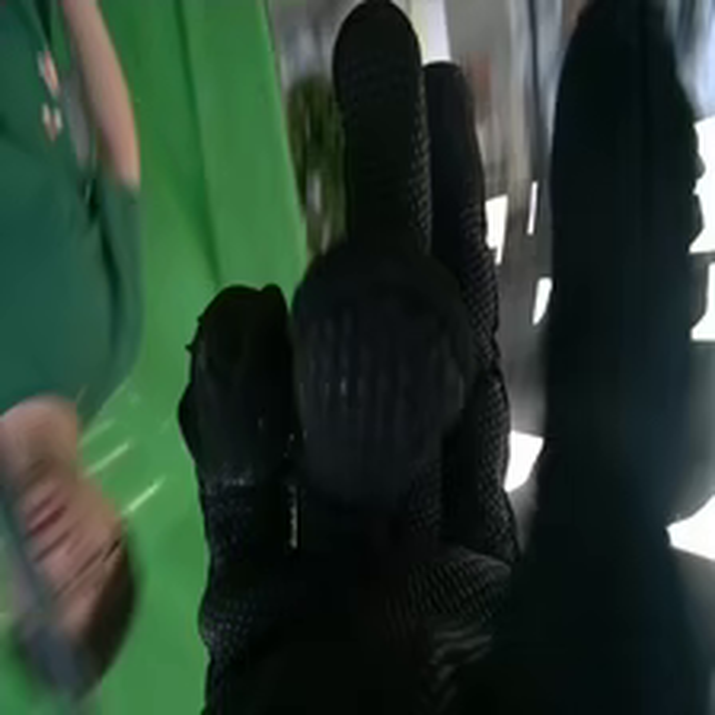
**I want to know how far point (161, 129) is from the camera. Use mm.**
roughly 997 millimeters

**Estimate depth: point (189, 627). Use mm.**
roughly 1045 millimeters

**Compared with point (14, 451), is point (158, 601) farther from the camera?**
yes

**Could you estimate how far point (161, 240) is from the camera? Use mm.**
roughly 992 millimeters

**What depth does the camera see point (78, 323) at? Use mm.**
roughly 678 millimeters

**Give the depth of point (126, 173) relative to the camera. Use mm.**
roughly 789 millimeters

